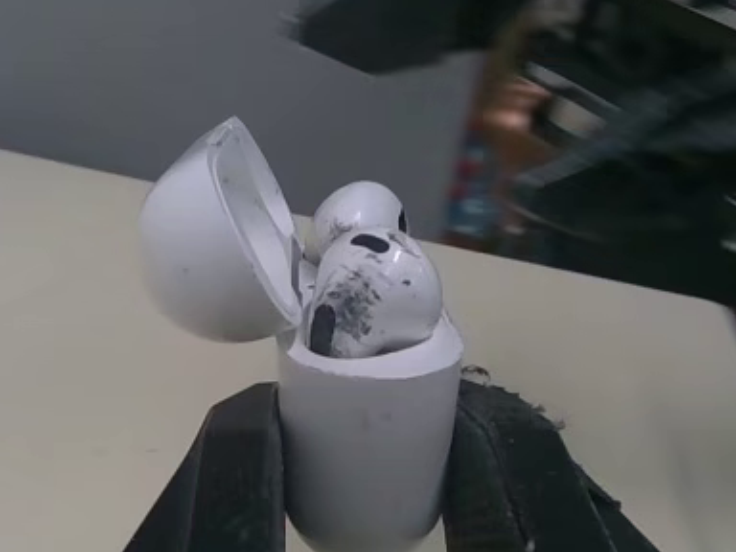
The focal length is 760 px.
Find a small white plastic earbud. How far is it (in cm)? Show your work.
Pixel: (378, 298)
Opposite edges: (315, 292), (441, 292)
Size in pixels = 441 - 315 = 126 px
True size ≈ 1.3 cm
Depth = focal length × true size / size in pixels = 760 × 1.3 / 126 = 7.8 cm
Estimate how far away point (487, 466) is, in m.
0.07
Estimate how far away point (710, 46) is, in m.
0.16
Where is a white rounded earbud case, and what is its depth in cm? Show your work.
Pixel: (365, 420)
Opposite edges: (203, 137), (436, 516)
Size in pixels = √((436 - 203)² + (516 - 137)²) = 445 px
True size ≈ 4.8 cm
Depth = focal length × true size / size in pixels = 760 × 4.8 / 445 = 8.2 cm
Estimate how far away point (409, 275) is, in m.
0.08
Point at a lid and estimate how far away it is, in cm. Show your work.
Pixel: (219, 248)
Opposite edges: (178, 161), (261, 338)
Size in pixels = √((261 - 178)² + (338 - 161)²) = 195 px
True size ≈ 2.0 cm
Depth = focal length × true size / size in pixels = 760 × 2.0 / 195 = 7.8 cm
